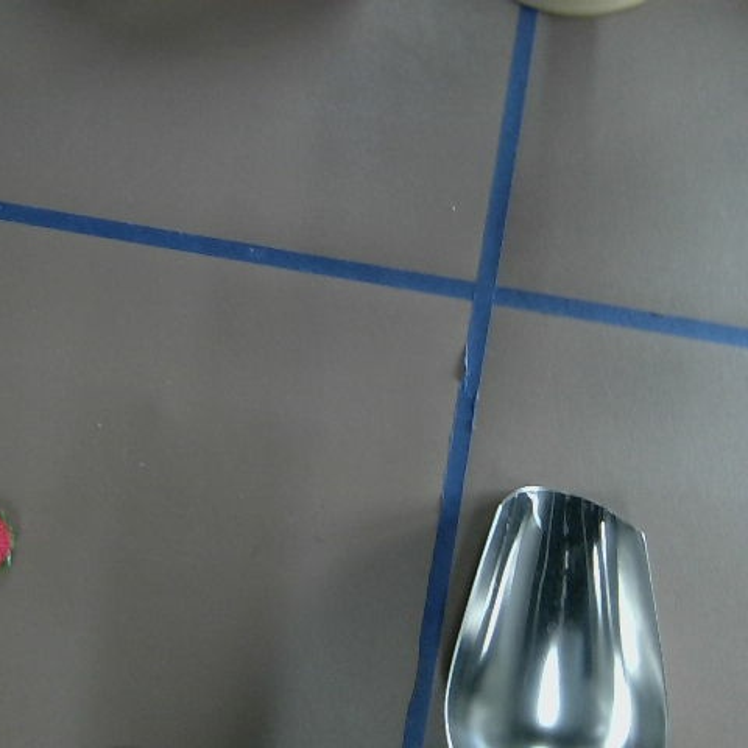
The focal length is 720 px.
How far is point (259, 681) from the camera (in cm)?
35.4
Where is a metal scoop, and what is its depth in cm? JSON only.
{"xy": [557, 663], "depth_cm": 33.1}
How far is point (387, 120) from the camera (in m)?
0.383
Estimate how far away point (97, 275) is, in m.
0.377
